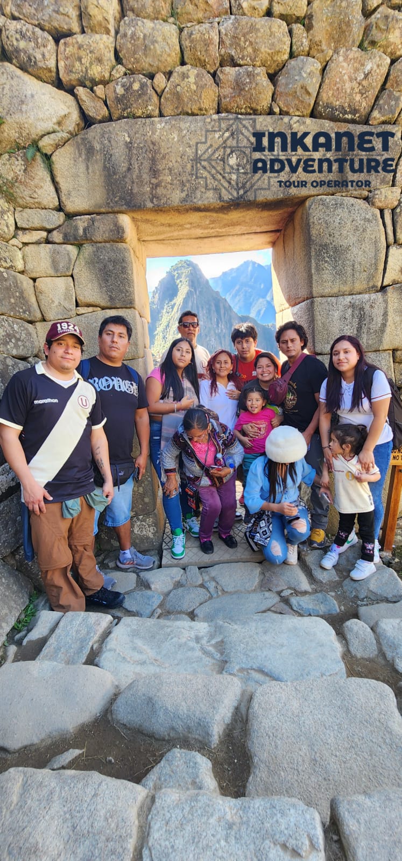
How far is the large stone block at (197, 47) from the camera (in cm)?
270.3
